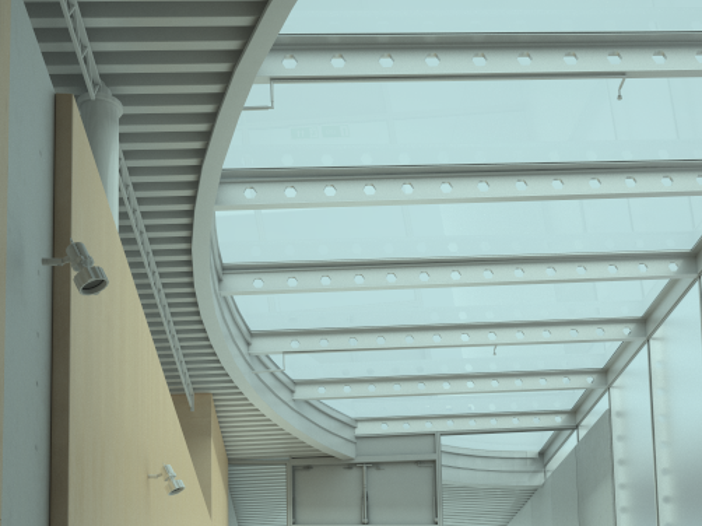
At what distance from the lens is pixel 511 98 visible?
9034 mm

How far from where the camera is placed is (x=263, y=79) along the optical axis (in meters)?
8.21

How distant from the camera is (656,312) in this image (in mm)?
12880

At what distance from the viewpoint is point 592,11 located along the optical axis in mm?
8168

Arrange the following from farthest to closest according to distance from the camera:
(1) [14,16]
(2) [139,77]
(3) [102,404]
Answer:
1. (2) [139,77]
2. (3) [102,404]
3. (1) [14,16]

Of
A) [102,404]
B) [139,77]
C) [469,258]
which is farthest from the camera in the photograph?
[469,258]

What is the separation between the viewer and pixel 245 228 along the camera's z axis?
35.1 feet

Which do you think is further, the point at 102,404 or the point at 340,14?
the point at 340,14

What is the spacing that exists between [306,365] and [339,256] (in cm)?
300

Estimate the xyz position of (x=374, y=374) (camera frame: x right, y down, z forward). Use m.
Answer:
(0.26, 1.27, 14.46)

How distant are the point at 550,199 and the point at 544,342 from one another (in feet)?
11.2

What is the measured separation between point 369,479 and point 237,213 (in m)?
6.43

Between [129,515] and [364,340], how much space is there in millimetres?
6707

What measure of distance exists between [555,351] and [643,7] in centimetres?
647

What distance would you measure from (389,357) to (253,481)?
308 cm

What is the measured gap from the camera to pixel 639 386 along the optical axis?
13.4 m

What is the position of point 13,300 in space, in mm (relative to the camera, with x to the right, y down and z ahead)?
(-1174, 148, 4455)

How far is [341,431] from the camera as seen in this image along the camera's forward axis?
15.8 meters

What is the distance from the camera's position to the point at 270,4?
275 inches

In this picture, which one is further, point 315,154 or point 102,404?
point 315,154

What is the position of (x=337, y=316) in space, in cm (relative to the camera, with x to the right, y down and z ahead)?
(-14, 54, 1268)

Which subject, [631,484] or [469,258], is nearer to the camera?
[469,258]

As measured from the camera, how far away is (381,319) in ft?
42.1
